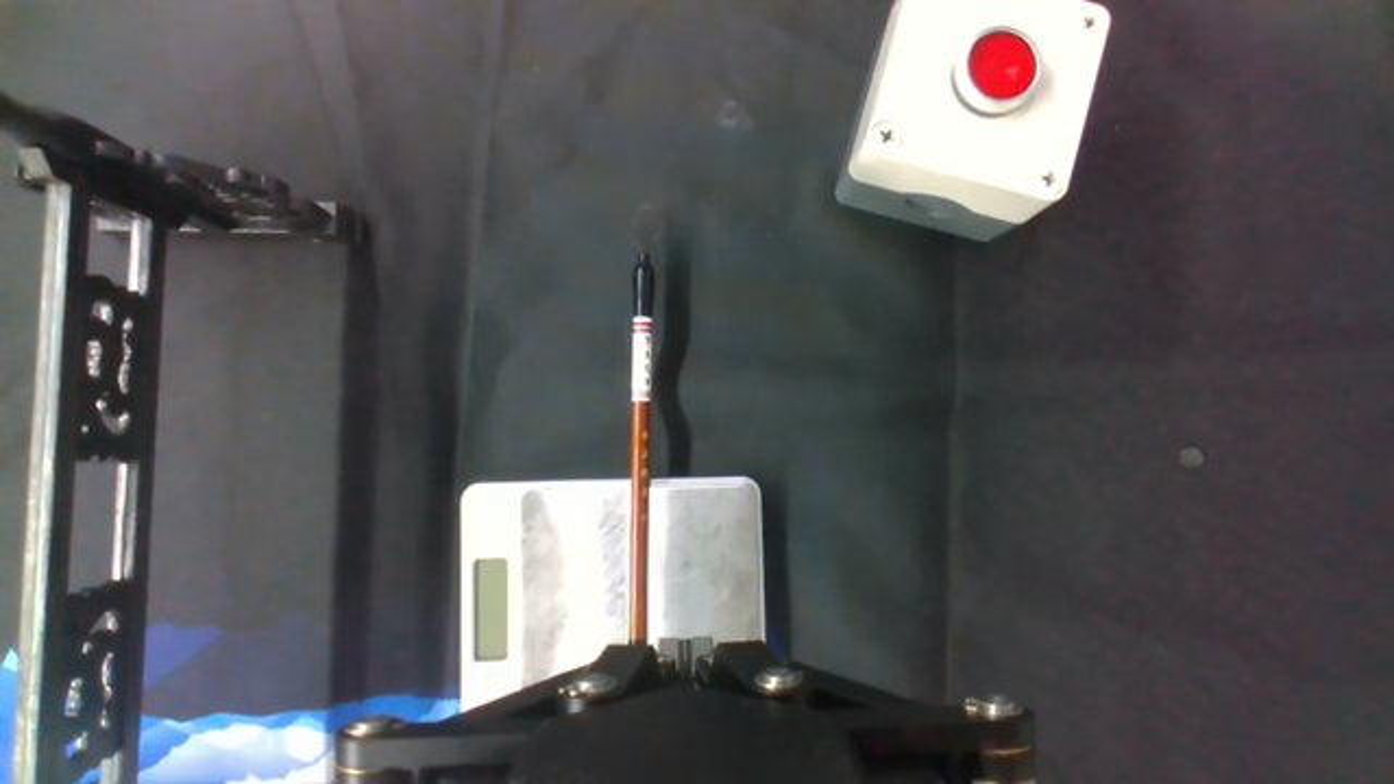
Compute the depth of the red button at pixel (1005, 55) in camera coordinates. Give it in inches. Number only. 13.5
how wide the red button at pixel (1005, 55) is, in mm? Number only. 24
